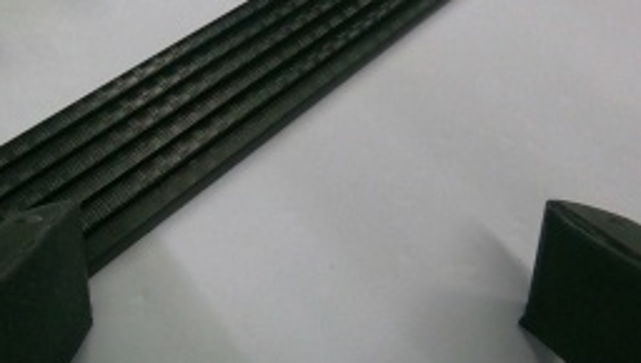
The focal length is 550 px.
What's the depth to pixel (316, 296)?
[a] 0.073 m
[b] 0.103 m
[b] 0.103 m
I need to know which of pixel (6, 269) and the rods at (211, 93) is farther from the camera.
[a] pixel (6, 269)
[b] the rods at (211, 93)
[b] the rods at (211, 93)
depth of pixel (186, 131)
[a] 0.116 m
[b] 0.171 m
[c] 0.251 m
[a] 0.116 m
Please estimate how far the rods at (211, 93) lies from pixel (316, 296).
[a] 0.084 m
[b] 0.051 m
[b] 0.051 m
In this picture, how far from the camera is pixel (143, 111)?
[a] 0.235 m
[b] 0.117 m
[b] 0.117 m
What's the z-distance of pixel (629, 166) from the camera?
[a] 0.030 m
[b] 0.061 m
[c] 0.124 m
[d] 0.253 m
[c] 0.124 m
please estimate depth for pixel (108, 121)
[a] 0.075 m
[b] 0.114 m
[c] 0.175 m
[b] 0.114 m
Compute the depth of pixel (319, 301) in camera coordinates.
[a] 0.103 m
[b] 0.159 m
[c] 0.246 m
[a] 0.103 m
